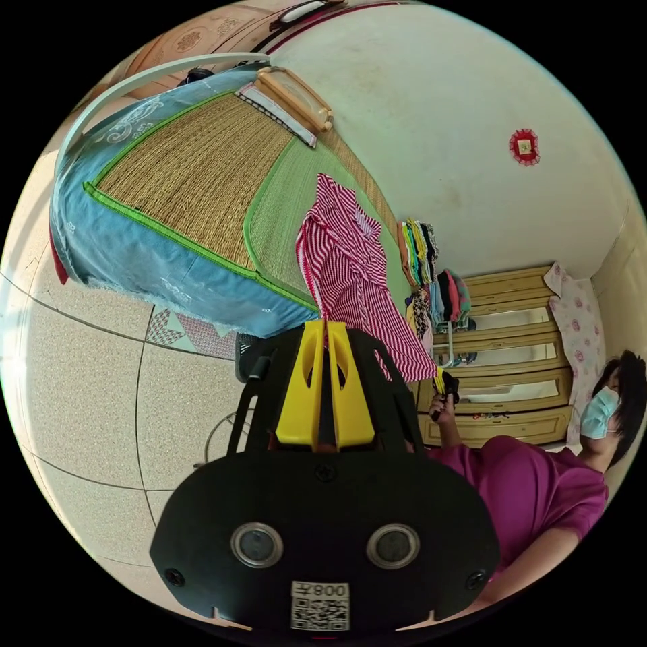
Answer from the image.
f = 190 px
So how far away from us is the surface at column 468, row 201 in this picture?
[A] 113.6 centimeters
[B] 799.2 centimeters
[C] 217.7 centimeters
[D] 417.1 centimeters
[A]
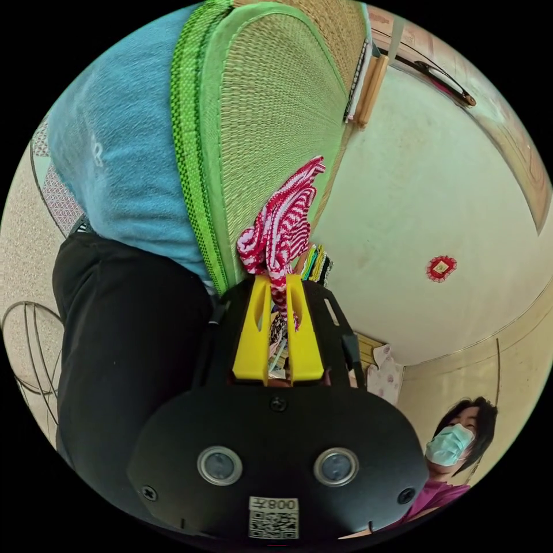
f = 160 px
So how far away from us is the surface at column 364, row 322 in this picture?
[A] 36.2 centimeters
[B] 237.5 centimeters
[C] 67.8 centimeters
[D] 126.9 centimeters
[B]
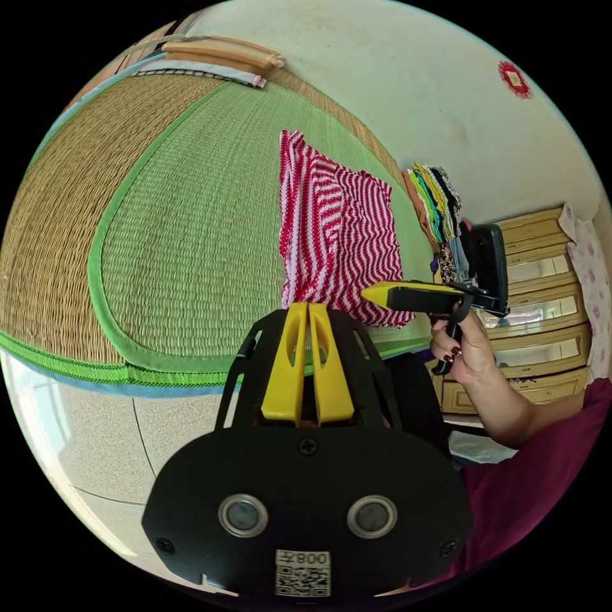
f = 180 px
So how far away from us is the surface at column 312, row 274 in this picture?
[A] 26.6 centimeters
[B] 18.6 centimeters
[A]
